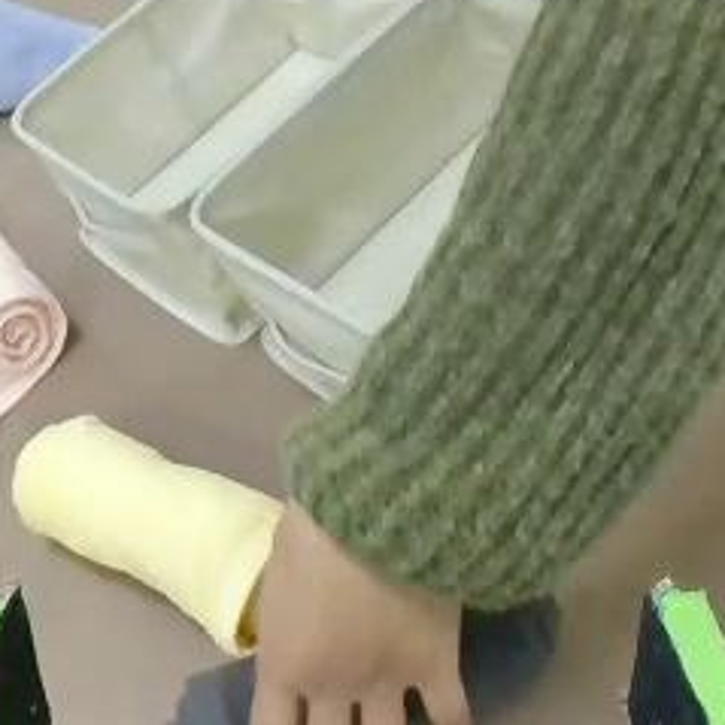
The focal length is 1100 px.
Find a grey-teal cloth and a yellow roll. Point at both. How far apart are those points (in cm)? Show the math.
Grey-teal cloth: at (505, 644), depth ≈ 52.9 cm
Yellow roll: at (180, 529), depth ≈ 60.7 cm
Difference in the image plane ≈ 17.6 cm
Depth difference = 60.7 − 52.9 = 7.8 cm
Total distance = √(difference in the image plane² + depth difference²) = √(17.6² + 7.8²) = 19.3 cm
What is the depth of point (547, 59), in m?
0.361
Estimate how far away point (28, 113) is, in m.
0.824
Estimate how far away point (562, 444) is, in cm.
37.3
